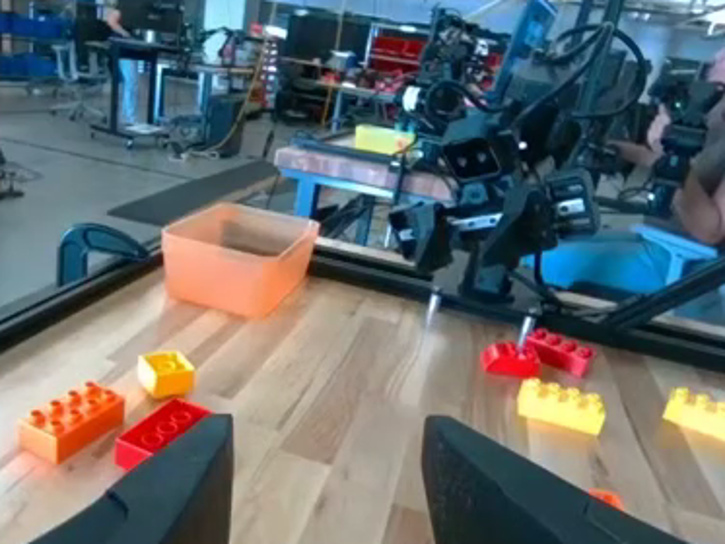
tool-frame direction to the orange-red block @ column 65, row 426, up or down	down
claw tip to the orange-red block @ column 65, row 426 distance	31.1 cm
